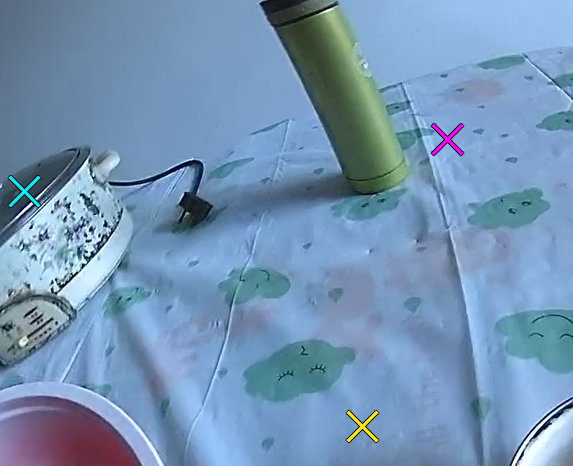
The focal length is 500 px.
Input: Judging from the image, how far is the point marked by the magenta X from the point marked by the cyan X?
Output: 0.430 m.
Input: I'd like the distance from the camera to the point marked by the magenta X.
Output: 0.479 m.
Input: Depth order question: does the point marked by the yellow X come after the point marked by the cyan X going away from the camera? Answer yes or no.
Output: No.
